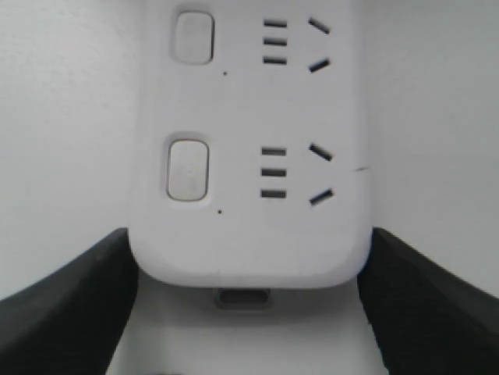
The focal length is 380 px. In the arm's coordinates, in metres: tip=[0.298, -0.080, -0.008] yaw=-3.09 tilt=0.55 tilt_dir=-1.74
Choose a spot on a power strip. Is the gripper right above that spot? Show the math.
Power strip: at (250, 197)
Where the gripper would land: (253, 272)
Error right in the image ≈ -0.004 m
Error up in the image ≈ 0.022 m
Image right, in the arm's axes = (cos(yaw), sin(yaw)) = (cos(-3.09), sin(-3.09)) = (-0.999, -0.052)
Image up, in the arm's axes = (-sin(yaw), cos(yaw)) = (0.052, -0.999)
Move = error right * image right + error up * image up = -0.004 * (-0.999, -0.052) + 0.022 * (0.052, -0.999) = (0.005, -0.022) m
New position = tip + move = (0.298, -0.080) + (0.005, -0.022) = (0.303, -0.102) m
Length of the move = sqrt(0.005^2 + (-0.022)^2) = 0.023 m
Lined up (within 0.02 m)? 0.023 >= 0.02, so no
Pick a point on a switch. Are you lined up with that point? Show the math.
Switch: at (188, 167)
Where the gripper would land: (253, 272)
Error right in the image ≈ -0.021 m
Error up in the image ≈ 0.030 m
Image right, in the arm's axes = (cos(yaw), sin(yaw)) = (cos(-3.09), sin(-3.09)) = (-0.999, -0.052)
Image up, in the arm's axes = (-sin(yaw), cos(yaw)) = (0.052, -0.999)
Move = error right * image right + error up * image up = -0.021 * (-0.999, -0.052) + 0.030 * (0.052, -0.999) = (0.023, -0.029) m
New position = tip + move = (0.298, -0.080) + (0.023, -0.029) = (0.321, -0.109) m
Length of the move = sqrt(0.023^2 + (-0.029)^2) = 0.037 m
Lined up (within 0.02 m)? 0.037 >= 0.02, so no
